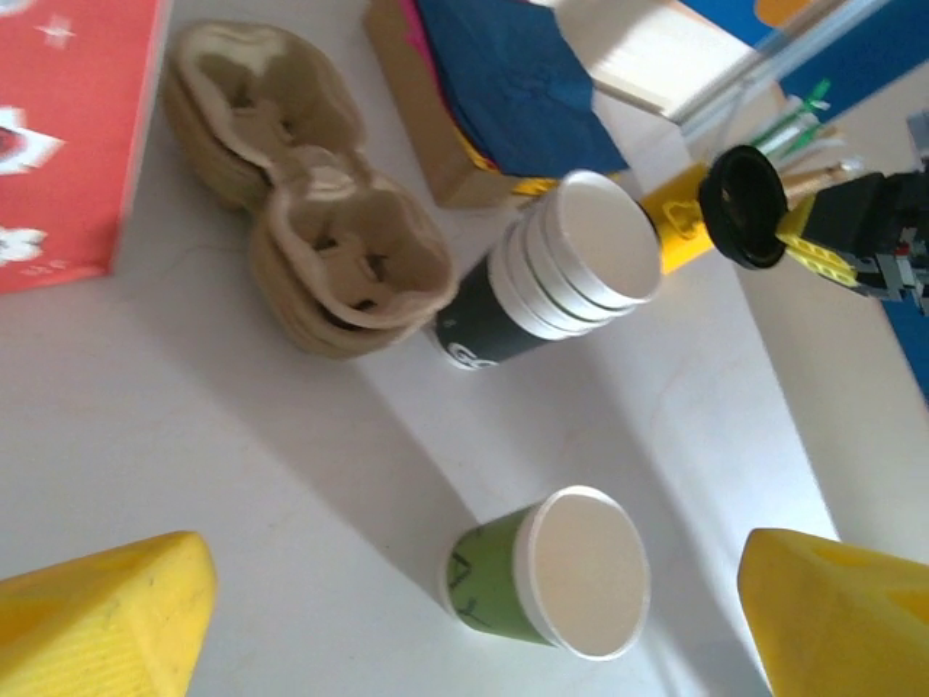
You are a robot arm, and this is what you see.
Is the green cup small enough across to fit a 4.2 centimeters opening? No.
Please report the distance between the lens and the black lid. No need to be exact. 41 centimeters.
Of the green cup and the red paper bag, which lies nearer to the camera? The red paper bag.
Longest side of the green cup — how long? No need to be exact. 12 centimeters.
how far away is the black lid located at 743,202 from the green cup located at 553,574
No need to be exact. 30 centimeters.
